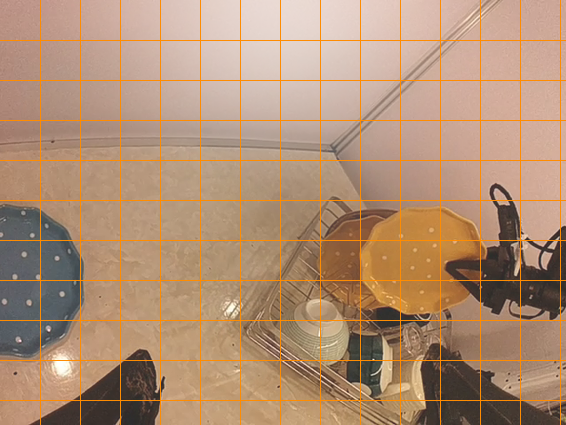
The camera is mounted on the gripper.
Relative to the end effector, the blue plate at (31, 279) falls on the left.
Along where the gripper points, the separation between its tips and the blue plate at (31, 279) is 0.165 m.
